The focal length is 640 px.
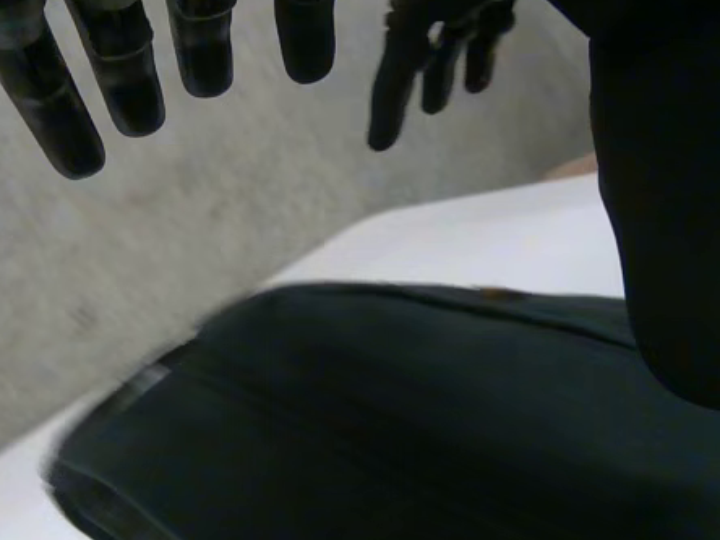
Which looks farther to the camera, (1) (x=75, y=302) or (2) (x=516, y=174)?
(2) (x=516, y=174)

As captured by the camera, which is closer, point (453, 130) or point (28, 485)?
point (28, 485)

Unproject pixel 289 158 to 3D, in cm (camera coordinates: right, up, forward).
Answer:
(-9.5, 14.8, 85.8)

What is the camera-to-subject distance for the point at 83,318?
2.115 feet

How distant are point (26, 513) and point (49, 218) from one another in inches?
12.10

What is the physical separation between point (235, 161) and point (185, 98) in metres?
0.10

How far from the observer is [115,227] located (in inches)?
26.70

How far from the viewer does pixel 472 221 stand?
709mm

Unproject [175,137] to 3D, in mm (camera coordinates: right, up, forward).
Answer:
(-213, 154, 739)

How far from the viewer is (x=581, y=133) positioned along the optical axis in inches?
57.47

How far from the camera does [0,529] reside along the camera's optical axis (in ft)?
1.40

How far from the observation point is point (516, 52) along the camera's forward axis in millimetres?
1279

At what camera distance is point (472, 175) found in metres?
1.15

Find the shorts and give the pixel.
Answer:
(422, 492)

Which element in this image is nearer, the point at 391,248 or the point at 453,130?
the point at 391,248

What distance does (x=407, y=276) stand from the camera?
619 millimetres

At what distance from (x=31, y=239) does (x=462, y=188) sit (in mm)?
727

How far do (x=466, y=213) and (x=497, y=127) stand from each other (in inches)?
20.26
